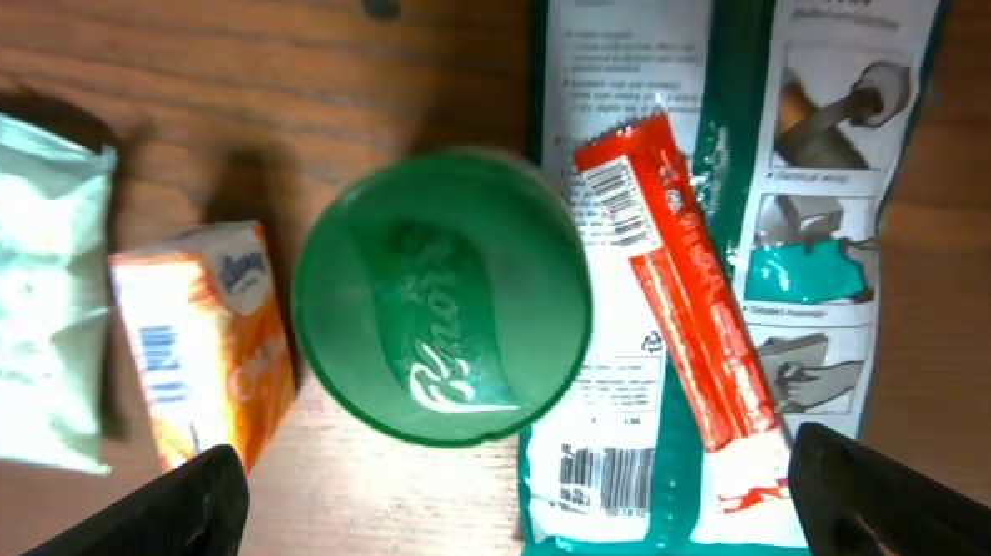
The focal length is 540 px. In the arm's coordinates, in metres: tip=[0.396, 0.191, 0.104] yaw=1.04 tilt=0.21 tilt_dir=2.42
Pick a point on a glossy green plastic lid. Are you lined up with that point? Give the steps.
Glossy green plastic lid: pixel (438, 298)
Where the gripper would land: (497, 415)
Offset right in the picture ≈ -0.013 m
Offset up in the picture ≈ 0.026 m
Picture right, in the arm's axes = (cos(yaw), sin(yaw)) = (cos(1.04), sin(1.04)) = (0.506, 0.862)
Picture up, in the arm's axes = (-sin(yaw), cos(yaw)) = (-0.862, 0.506)
Move = offset right × picture right + offset up × picture up = -0.013 × (0.506, 0.862) + 0.026 × (-0.862, 0.506) = (-0.029, 0.002) m
Target = tip + move = (0.396, 0.191) + (-0.029, 0.002) = (0.367, 0.193) m
Length of the move = √((-0.029)² + 0.002²) = 0.029 m
Lined up (within 0.02 m)? 0.029 ≥ 0.02, so no
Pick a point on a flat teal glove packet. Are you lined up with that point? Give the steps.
Flat teal glove packet: pixel (810, 237)
Where the gripper would land: (497, 415)
Offset right in the picture ≈ 0.108 m
Offset up in the picture ≈ 0.030 m
Picture right, in the arm's axes = (cos(yaw), sin(yaw)) = (cos(1.04), sin(1.04)) = (0.506, 0.862)
Picture up, in the arm's axes = (-sin(yaw), cos(yaw)) = (-0.862, 0.506)
Move = offset right × picture right + offset up × picture up = 0.108 × (0.506, 0.862) + 0.030 × (-0.862, 0.506) = (0.029, 0.108) m
Target = tip + move = (0.396, 0.191) + (0.029, 0.108) = (0.425, 0.299) m
Length of the move = √(0.029² + 0.108²) = 0.112 m
Lined up (within 0.02 m)? 0.112 ≥ 0.02, so no
